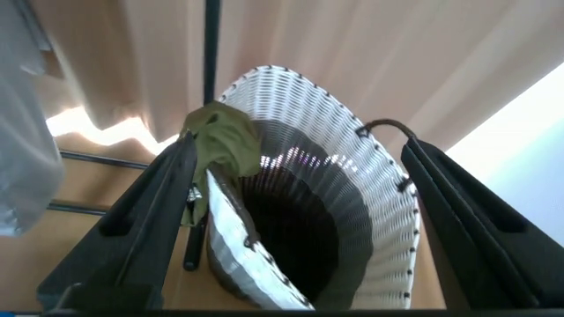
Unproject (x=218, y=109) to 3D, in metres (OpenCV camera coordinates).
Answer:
(-0.089, -0.072, 0.401)

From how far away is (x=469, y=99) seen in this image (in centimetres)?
75.8

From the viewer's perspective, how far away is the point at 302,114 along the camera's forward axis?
61.2cm

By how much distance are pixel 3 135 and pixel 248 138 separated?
17.07 inches

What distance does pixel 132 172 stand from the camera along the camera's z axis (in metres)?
0.829

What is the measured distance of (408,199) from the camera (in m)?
0.505

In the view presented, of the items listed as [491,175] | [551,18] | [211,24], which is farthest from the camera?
[491,175]

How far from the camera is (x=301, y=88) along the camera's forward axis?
1.847 feet

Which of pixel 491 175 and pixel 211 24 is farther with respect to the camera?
pixel 491 175

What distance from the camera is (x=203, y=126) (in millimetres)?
382

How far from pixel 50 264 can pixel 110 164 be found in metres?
0.286

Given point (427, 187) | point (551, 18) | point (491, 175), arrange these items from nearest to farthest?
point (427, 187) < point (551, 18) < point (491, 175)

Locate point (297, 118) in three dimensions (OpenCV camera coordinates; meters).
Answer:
(0.034, -0.094, 0.636)

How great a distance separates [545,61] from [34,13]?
109.1 centimetres

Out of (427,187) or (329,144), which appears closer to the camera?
(427,187)

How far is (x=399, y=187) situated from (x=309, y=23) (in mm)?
383

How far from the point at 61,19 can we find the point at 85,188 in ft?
1.413

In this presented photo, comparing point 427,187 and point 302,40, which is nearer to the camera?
point 427,187

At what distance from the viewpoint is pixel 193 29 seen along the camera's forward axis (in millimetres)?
603

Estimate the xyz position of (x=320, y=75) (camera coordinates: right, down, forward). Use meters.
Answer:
(0.095, -0.213, 0.709)

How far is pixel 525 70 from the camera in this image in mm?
664

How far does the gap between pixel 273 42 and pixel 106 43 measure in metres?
0.373

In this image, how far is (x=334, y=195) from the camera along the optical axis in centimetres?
70.2
